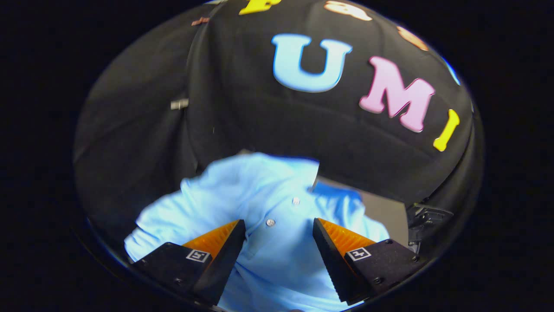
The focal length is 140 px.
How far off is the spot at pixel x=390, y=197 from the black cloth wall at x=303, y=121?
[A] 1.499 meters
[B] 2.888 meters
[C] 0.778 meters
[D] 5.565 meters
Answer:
C
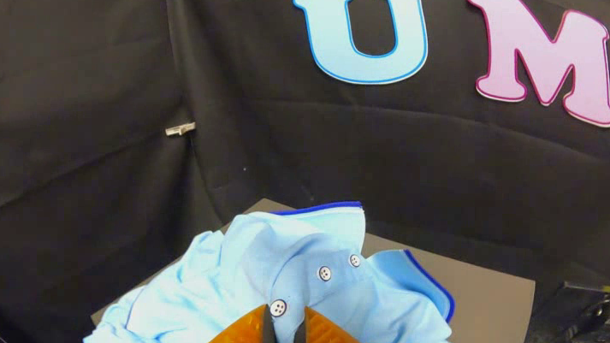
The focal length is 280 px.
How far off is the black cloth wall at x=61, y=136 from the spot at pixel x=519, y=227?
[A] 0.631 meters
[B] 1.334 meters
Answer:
B
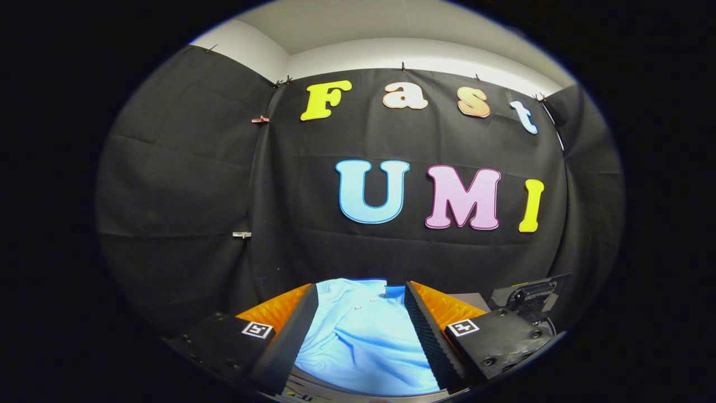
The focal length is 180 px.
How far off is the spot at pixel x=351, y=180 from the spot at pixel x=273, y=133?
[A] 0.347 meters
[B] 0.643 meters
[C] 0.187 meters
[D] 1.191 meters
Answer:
B
